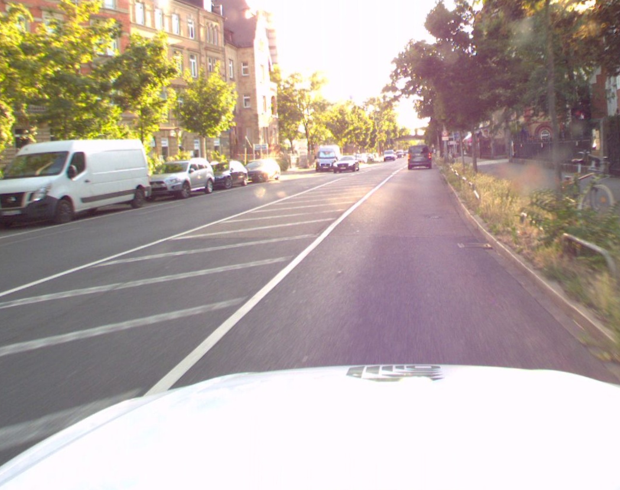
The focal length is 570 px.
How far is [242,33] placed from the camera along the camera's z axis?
62755 millimetres

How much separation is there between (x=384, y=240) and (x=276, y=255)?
80.8 inches

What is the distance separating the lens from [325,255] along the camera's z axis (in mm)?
8862

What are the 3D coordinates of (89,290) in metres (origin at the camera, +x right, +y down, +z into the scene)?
(-2.43, 0.46, 7.10)

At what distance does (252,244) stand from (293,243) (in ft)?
2.28

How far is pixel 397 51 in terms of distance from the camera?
176ft

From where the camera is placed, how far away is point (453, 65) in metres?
19.8

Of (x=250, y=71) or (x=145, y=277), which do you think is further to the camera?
(x=250, y=71)

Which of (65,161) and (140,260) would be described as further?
(65,161)

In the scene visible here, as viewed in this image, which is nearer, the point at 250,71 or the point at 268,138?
the point at 250,71

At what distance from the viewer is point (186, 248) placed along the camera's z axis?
10041 mm

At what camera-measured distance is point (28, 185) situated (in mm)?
16693

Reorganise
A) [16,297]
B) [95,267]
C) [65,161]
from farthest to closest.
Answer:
[65,161], [95,267], [16,297]

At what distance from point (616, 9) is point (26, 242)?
15.7 m

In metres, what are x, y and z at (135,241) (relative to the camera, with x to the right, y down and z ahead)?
(-3.17, -0.14, 11.42)

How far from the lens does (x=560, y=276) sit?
5986 mm

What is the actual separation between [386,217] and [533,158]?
20708 millimetres

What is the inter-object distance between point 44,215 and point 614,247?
1504cm

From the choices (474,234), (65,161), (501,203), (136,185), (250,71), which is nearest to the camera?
(474,234)

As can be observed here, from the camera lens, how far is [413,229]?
36.9 ft

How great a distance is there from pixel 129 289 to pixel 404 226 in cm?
627

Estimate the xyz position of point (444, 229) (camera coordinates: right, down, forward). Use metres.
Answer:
(2.74, -0.31, 11.28)

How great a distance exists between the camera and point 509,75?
21031 millimetres
